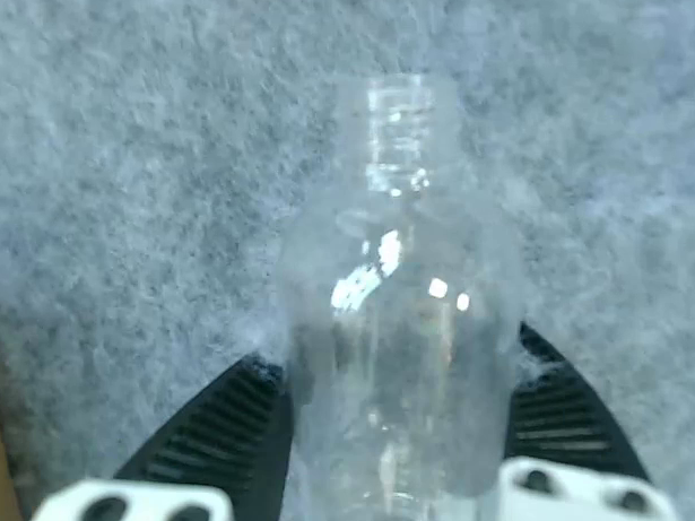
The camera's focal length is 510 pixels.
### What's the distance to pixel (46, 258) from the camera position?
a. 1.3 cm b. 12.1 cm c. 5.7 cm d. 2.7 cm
b. 12.1 cm

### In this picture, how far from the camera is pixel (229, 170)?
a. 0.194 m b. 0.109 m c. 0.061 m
b. 0.109 m

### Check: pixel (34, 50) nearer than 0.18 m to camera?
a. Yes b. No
a. Yes

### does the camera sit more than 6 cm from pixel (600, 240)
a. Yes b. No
a. Yes

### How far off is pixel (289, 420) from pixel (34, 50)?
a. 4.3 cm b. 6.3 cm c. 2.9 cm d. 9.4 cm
d. 9.4 cm

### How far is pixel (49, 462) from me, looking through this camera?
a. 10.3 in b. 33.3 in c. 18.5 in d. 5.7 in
d. 5.7 in

